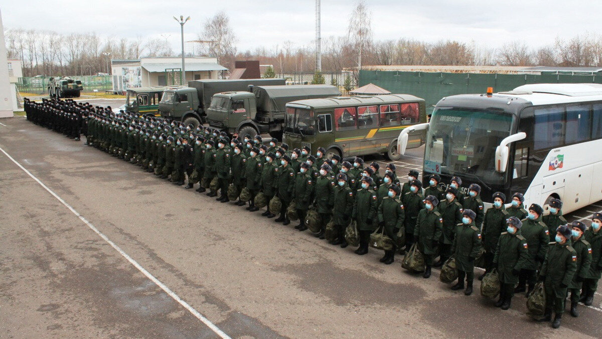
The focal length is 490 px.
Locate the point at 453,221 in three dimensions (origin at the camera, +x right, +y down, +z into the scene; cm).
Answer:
(245, 84, 793)

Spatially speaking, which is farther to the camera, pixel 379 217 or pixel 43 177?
pixel 43 177

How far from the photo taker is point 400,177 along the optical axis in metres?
15.5

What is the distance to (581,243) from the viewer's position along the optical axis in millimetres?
6406

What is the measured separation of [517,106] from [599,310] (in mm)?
3751

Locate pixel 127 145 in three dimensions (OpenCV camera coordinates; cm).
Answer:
(-612, -83, 1736)

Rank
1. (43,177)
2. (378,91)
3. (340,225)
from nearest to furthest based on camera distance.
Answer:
(340,225) < (43,177) < (378,91)

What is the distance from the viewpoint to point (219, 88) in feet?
78.0

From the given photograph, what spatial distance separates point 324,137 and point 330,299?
9.43 m

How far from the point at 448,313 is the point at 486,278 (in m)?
0.77

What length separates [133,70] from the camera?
50031mm

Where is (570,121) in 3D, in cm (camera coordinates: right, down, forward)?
(567, -100, 1037)

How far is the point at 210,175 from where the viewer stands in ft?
42.2

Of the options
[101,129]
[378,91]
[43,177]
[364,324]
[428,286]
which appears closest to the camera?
[364,324]

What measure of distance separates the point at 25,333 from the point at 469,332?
5582 mm

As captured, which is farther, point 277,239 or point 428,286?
point 277,239

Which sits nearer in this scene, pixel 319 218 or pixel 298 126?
pixel 319 218

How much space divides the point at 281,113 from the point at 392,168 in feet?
41.5

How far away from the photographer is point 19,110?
40000 millimetres

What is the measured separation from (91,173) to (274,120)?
802 centimetres

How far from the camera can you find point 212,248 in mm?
9141

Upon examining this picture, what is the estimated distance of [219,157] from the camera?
483 inches

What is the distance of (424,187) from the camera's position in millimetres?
10484
